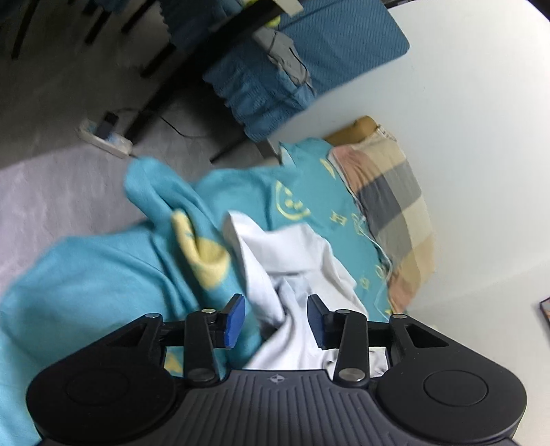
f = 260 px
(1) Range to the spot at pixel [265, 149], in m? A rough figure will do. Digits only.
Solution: 1.04
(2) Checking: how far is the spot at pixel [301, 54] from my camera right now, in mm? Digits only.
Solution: 883
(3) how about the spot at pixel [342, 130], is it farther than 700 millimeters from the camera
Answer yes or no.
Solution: Yes.
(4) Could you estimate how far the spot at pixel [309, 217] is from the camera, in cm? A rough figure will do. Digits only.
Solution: 43
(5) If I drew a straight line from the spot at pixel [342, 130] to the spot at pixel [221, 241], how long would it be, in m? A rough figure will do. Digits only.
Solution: 0.93
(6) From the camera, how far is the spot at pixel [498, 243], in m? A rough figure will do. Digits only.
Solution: 0.99
